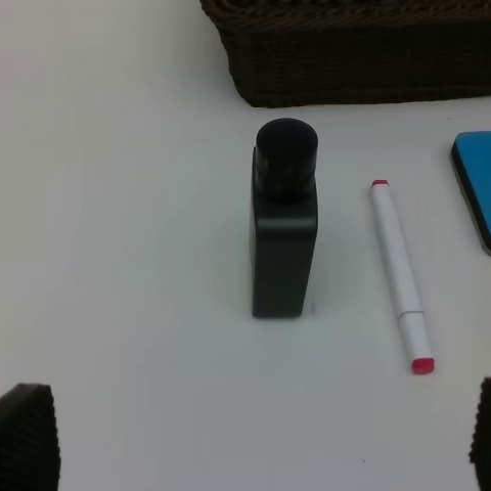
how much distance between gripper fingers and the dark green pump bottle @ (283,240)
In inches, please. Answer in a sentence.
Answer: From the fingertips, the distance to the dark green pump bottle @ (283,240) comes to 8.5 in.
